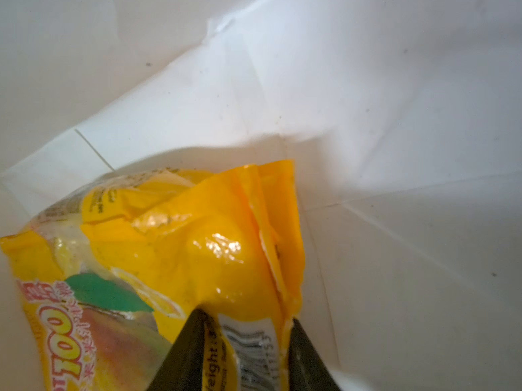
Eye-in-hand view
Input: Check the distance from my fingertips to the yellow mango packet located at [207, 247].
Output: About 4.0 cm straight-line.
